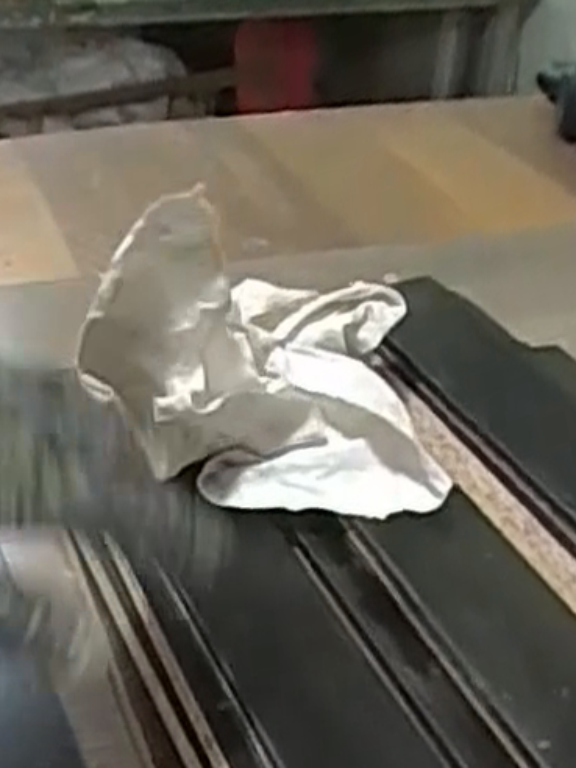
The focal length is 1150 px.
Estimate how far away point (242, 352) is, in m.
0.45
